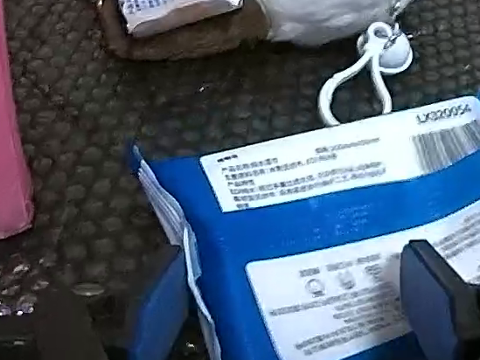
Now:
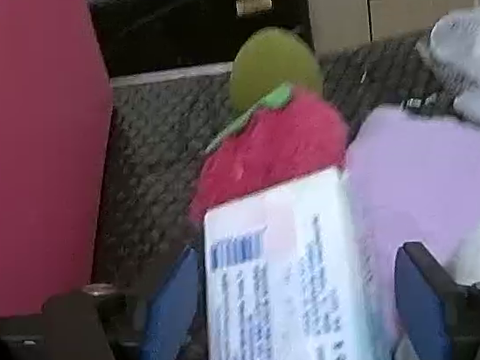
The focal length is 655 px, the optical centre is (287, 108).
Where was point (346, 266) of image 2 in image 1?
out of view
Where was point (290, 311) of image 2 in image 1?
out of view
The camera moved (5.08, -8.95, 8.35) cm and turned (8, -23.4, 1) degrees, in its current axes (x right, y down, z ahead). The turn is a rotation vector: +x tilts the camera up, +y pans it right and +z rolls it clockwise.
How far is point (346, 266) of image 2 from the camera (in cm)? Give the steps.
Same point in image 1: out of view, so can't triangulate
Depth ≈ 16.1 cm
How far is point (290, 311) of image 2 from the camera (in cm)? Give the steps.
Same point in image 1: out of view, so can't triangulate
Depth ≈ 15.7 cm
